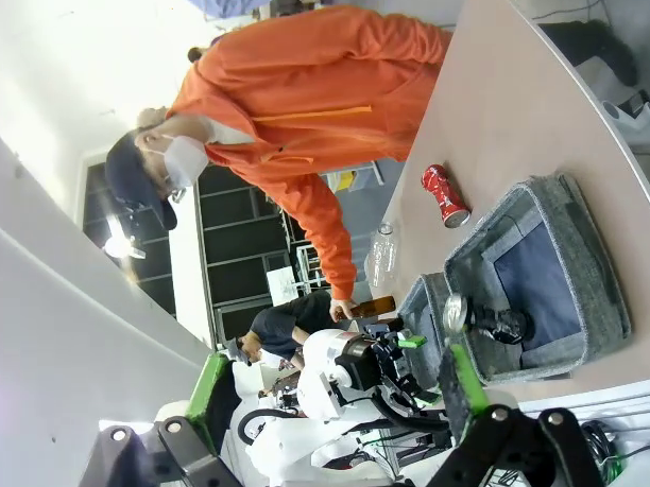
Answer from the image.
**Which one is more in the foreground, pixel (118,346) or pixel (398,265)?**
Pixel (398,265), it seems.

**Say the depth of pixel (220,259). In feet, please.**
I'd estimate 19.2 feet.

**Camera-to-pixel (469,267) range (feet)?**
Its depth is about 2.1 feet.

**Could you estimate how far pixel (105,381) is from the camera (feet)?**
7.6 feet, roughly.

